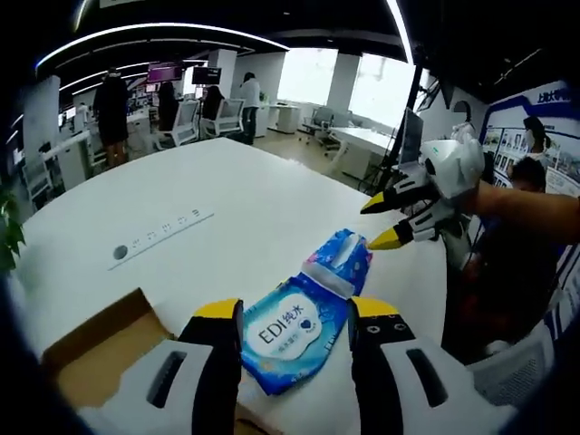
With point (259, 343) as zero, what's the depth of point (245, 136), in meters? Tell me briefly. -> The gap is 3.11 m.
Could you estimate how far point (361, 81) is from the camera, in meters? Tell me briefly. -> It's roughly 3.67 m from the lens.
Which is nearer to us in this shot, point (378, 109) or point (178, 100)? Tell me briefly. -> Point (178, 100), it seems.
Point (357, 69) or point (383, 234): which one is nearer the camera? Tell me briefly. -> Point (383, 234) sits closer.
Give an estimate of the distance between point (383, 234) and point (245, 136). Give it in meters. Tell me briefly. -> About 3.58 m.
